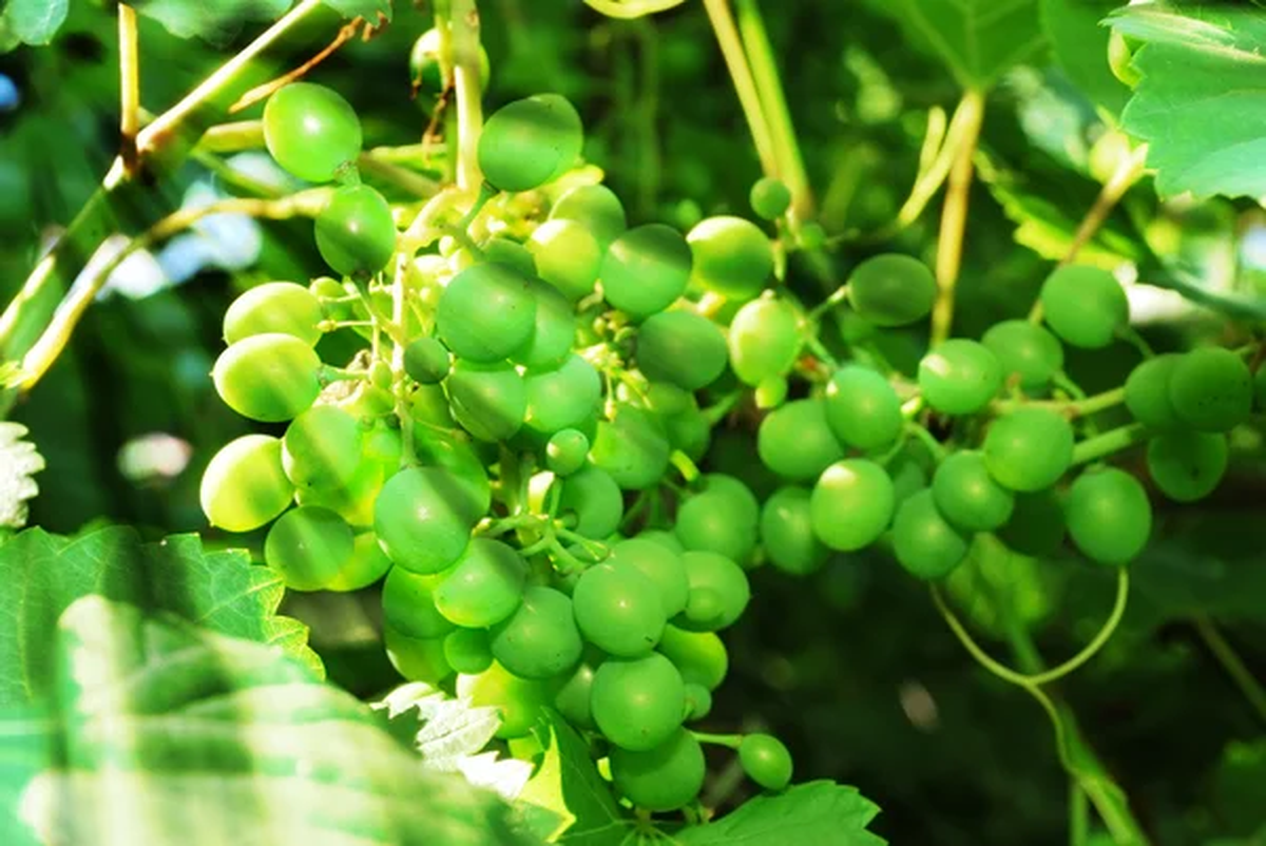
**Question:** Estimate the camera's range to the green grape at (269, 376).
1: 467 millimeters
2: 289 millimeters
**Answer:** 2

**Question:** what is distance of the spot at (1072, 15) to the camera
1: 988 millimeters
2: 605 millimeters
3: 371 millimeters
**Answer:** 3

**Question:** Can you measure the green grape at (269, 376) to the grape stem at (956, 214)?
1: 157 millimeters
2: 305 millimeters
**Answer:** 1

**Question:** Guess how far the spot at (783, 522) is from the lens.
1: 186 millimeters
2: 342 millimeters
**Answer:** 2

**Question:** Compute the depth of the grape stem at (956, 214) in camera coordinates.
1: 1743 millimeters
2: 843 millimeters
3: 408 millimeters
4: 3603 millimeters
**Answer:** 3

